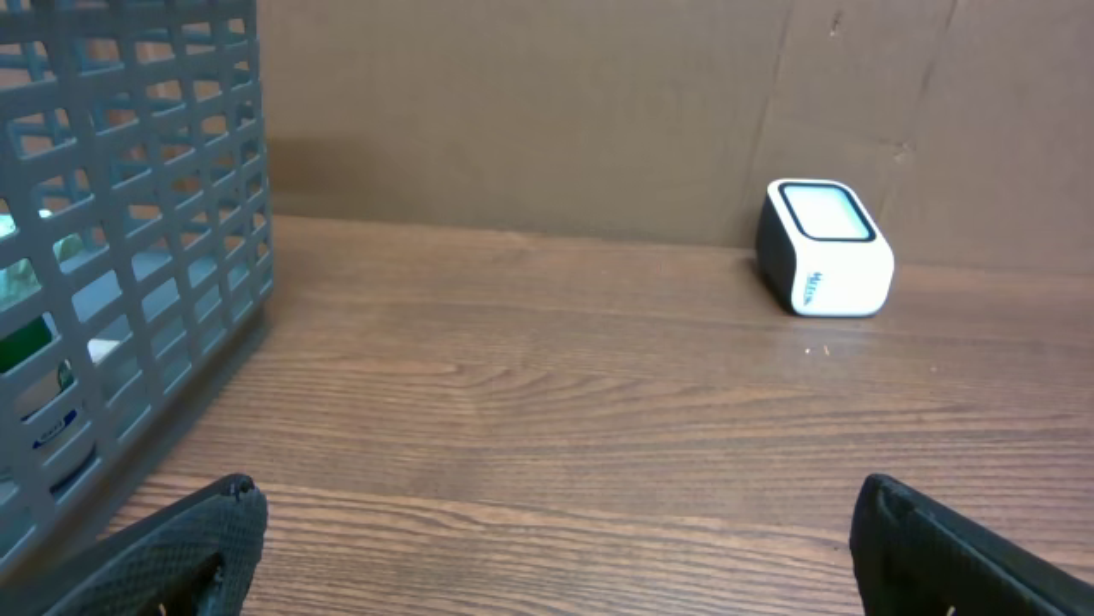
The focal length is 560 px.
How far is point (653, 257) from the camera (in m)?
0.588
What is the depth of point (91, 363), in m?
0.234
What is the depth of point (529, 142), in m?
0.588
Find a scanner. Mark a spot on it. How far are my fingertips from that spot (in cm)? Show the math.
Where the fingertips would meet: at (543, 506), depth ~ 9.5 cm
Scanner: at (828, 250), depth ~ 47.0 cm
Forward = object depth - fingertip depth = 47.0 - 9.5 = 37.5 cm
Right of the fingertips ~ 23.8 cm
Down from the fingertips ~ -8.4 cm
Total distance = sqrt(forward**2 + right**2 + down**2) = sqrt(37.5**2 + 23.8**2 + (-8.4)**2) = 45.2 cm
